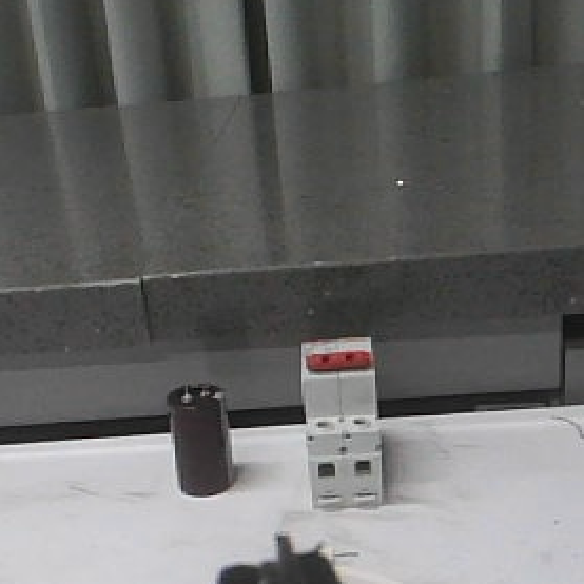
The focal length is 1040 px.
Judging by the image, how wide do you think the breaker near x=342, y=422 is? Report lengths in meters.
0.035 m
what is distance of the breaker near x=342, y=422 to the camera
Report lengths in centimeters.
50.0 cm
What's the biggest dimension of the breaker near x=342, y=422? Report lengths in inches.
3.2 in
